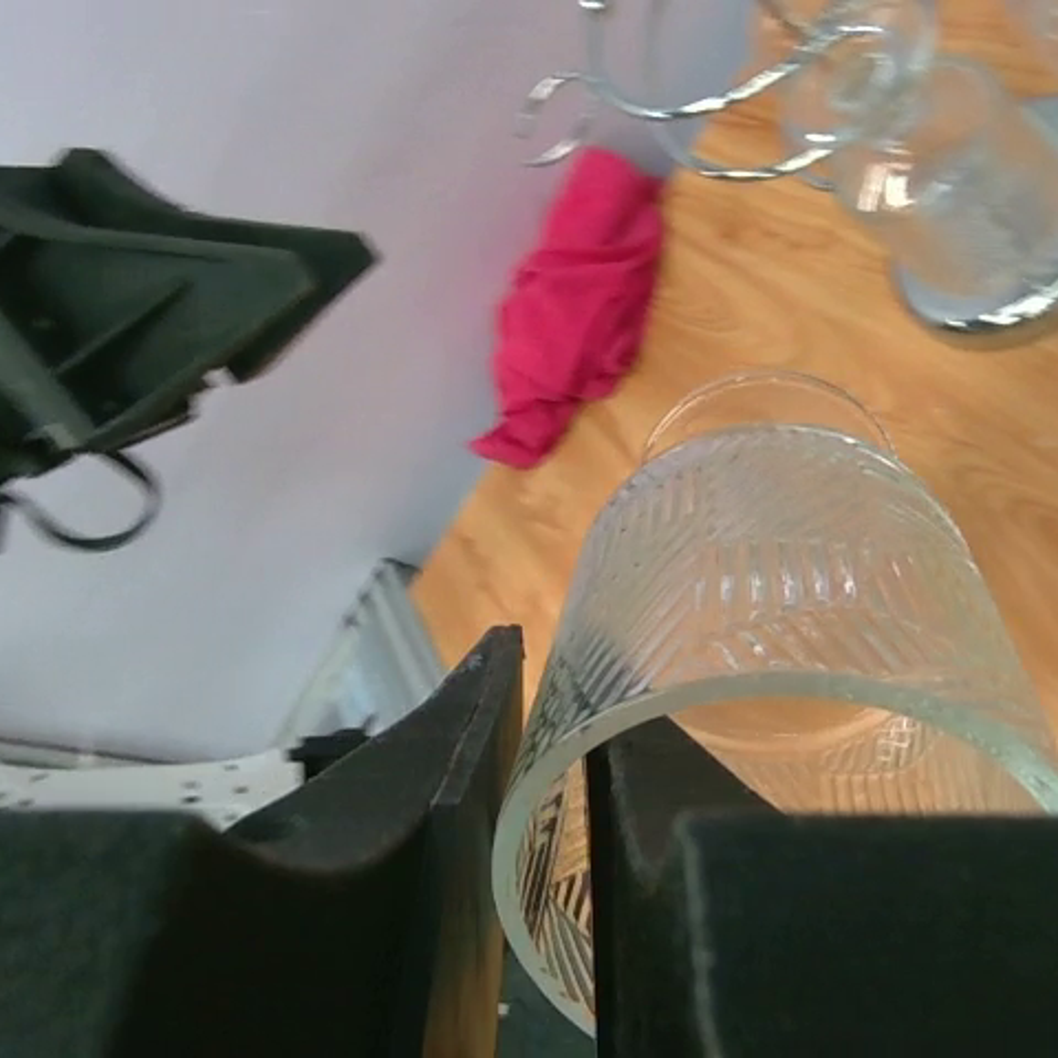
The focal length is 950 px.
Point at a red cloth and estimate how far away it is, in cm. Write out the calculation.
Pixel: (569, 320)
Edge pixels: (529, 466), (618, 155)
Size in the image = √((618 - 529)² + (466 - 155)²) = 323 px
Actual size ≈ 26.3 cm
Distance = focal length · actual size / size in the image = 950 · 26.3 / 323 = 77.4 cm
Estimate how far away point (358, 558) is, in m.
0.923
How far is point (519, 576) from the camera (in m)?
0.771
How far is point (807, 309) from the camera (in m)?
0.628
